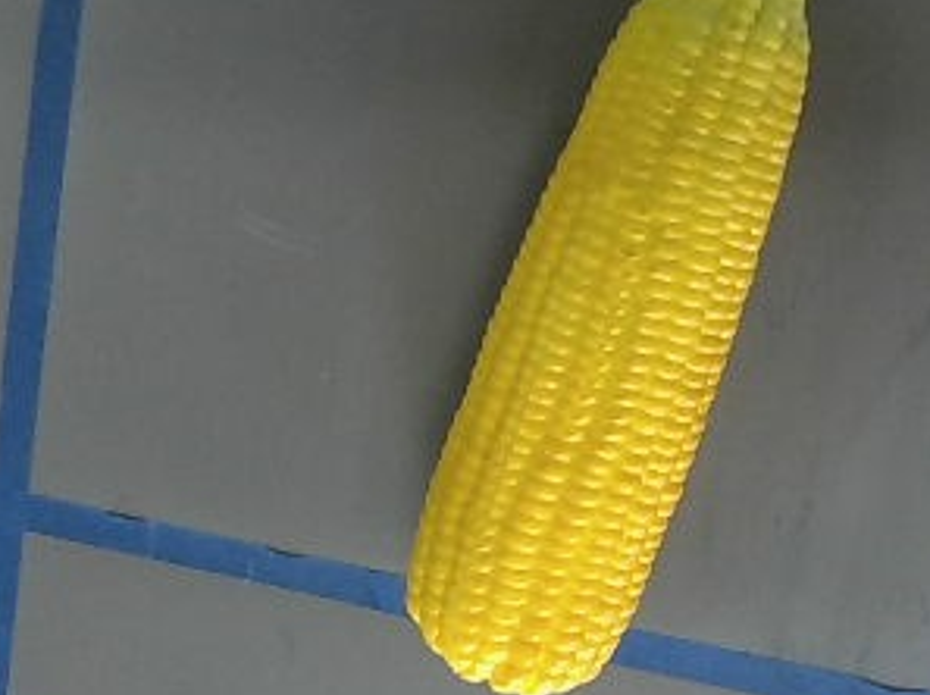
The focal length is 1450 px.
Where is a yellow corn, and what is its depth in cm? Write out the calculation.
Position in the image: (574, 439)
Endpoints: (529, 232), (741, 309)
Size in pixels = sqrt((741 - 529)**2 + (309 - 232)**2) = 226 px
Real size ~ 4.6 cm
Depth = focal length * real size / size in pixels = 1450 * 4.6 / 226 = 29.5 cm
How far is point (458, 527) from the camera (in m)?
0.301
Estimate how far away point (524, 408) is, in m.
0.293
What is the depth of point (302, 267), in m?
0.333
